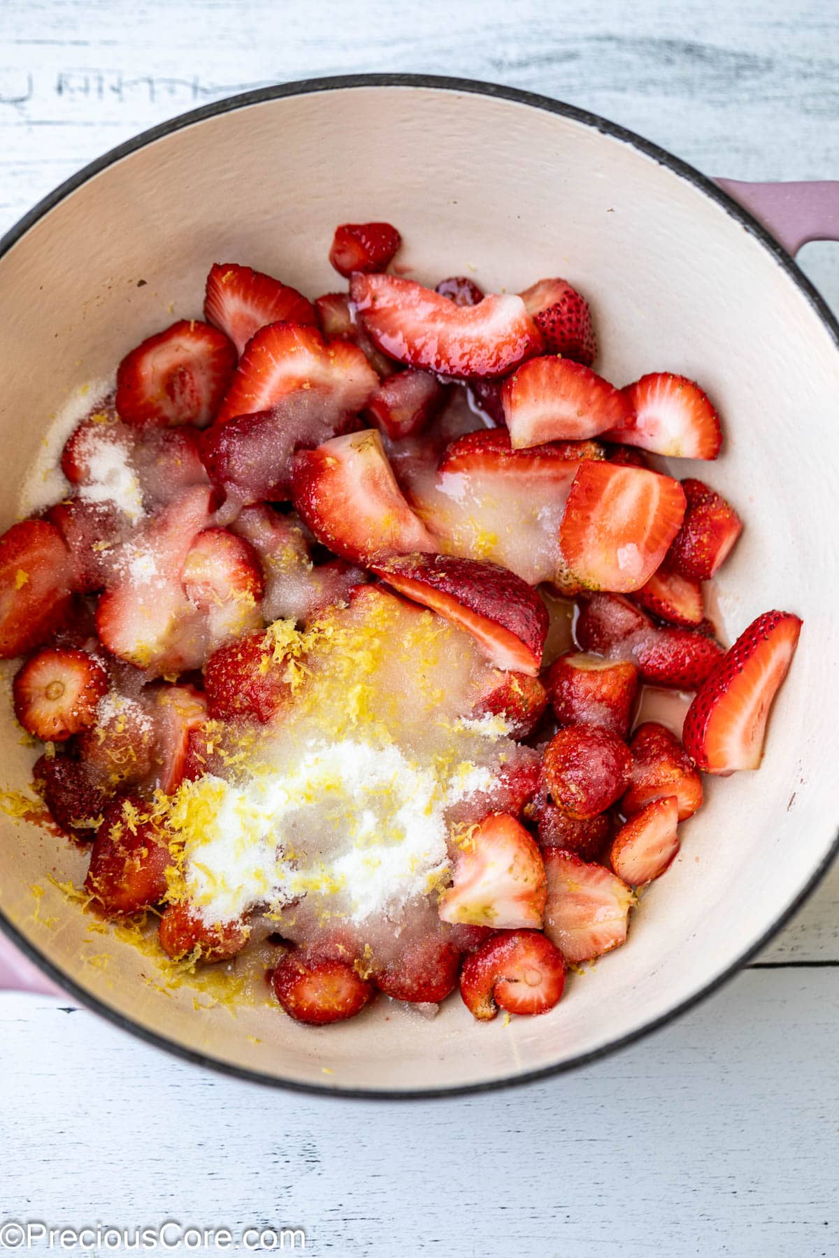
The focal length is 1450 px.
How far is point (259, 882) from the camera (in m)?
0.341
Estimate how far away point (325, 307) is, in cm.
37.6
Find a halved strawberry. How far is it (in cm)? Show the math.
Position in the image: (443, 327)
Edges: (352, 300), (538, 350)
Span in pixels = √((538 - 352)² + (350 - 300)²) = 193 px
Real span ≈ 4.9 cm
Depth = focal length · real span / span in pixels = 1450 · 4.9 / 193 = 36.8 cm
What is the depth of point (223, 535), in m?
0.356
